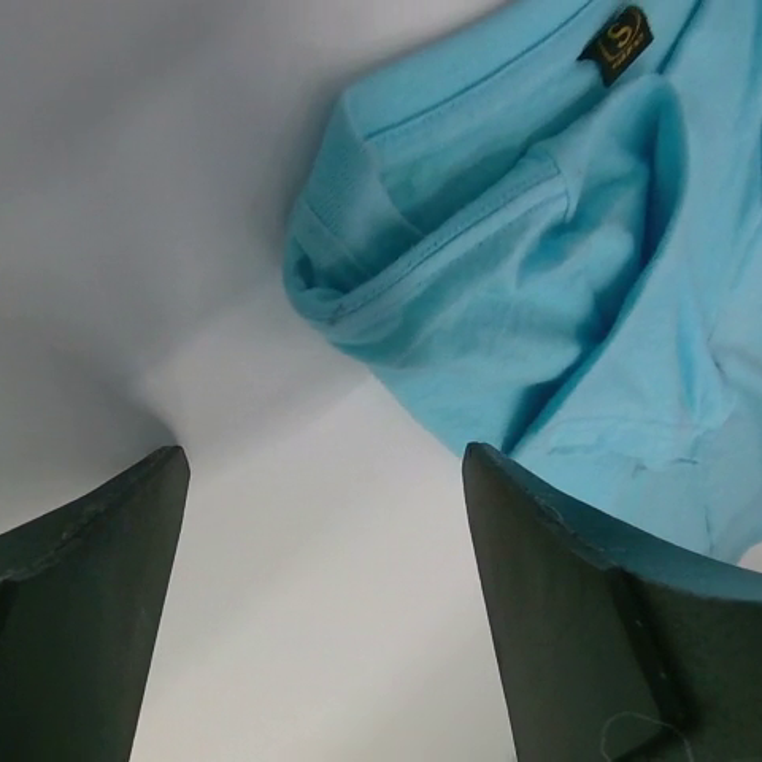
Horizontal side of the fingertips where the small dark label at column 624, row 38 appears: right
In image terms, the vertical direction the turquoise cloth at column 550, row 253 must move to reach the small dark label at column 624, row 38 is up.
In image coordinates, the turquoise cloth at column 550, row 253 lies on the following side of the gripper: right.
